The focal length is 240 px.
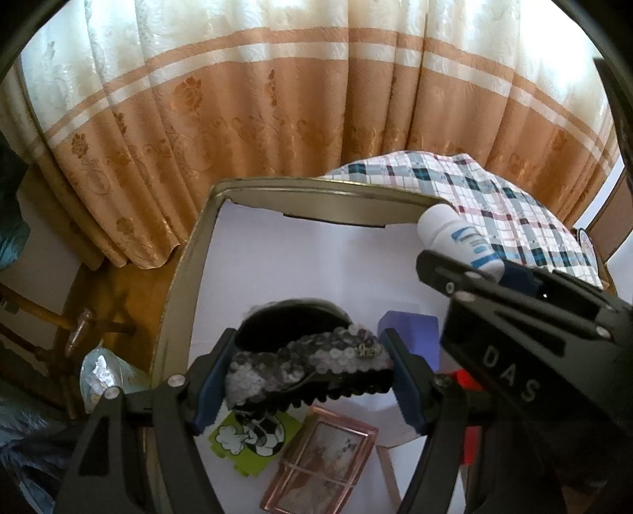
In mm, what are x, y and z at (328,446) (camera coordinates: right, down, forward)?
(10, 93, 103)

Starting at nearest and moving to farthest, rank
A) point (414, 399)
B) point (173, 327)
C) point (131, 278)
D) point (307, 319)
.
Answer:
point (414, 399), point (307, 319), point (173, 327), point (131, 278)

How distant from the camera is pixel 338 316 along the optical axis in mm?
91

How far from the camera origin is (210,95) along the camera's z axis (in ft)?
1.269

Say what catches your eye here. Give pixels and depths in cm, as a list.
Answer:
- sequined hair clip (308, 361): 8.6 cm

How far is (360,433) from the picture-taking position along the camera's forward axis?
0.107 meters

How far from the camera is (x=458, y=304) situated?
0.060 m

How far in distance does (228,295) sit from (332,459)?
123 millimetres

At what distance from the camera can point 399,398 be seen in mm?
78

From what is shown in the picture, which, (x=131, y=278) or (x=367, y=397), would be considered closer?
(x=367, y=397)

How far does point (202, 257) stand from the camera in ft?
0.527

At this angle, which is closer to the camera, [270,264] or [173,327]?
[173,327]

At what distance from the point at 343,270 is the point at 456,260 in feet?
0.294

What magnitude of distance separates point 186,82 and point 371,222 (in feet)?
1.514

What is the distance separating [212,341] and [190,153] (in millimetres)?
477

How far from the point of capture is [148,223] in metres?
0.706

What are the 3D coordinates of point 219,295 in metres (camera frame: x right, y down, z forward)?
(-0.062, 0.017, 0.158)

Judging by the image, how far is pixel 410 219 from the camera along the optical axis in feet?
0.640
